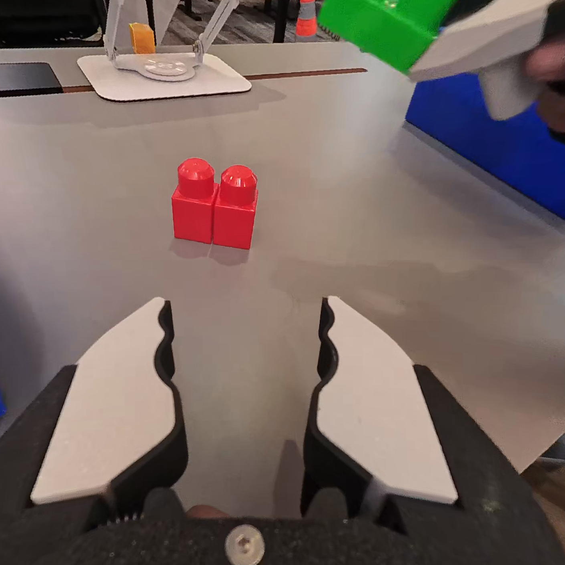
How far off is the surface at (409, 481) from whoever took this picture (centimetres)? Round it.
Around 6 cm
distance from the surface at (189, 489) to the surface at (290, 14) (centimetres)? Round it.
Around 517 cm
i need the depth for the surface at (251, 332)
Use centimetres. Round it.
Around 22 cm
